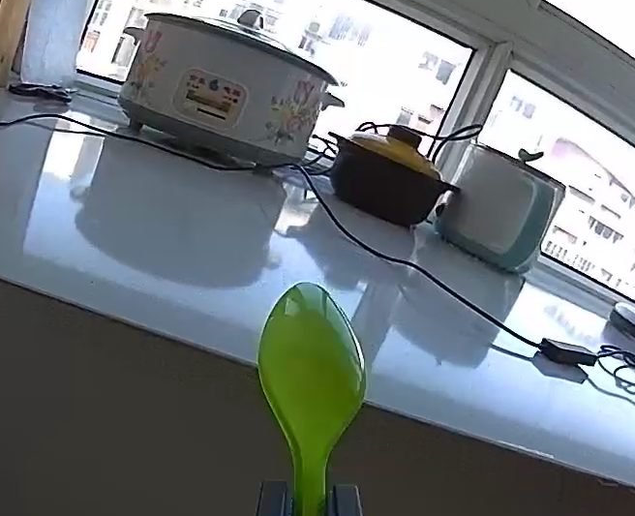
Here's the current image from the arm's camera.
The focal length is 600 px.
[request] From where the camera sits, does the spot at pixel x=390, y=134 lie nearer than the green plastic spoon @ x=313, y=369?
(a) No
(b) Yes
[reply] a
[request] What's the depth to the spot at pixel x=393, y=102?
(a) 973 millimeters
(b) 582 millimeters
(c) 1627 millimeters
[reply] a
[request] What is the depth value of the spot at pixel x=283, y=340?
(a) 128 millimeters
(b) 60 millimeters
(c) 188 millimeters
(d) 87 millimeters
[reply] a
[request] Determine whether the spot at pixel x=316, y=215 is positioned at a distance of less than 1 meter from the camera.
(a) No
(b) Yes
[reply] b
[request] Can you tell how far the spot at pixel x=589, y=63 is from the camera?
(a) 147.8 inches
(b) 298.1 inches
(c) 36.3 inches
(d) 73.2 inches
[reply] c
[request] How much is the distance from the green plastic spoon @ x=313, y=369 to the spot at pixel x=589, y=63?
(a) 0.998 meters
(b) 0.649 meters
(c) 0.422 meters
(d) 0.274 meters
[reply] a
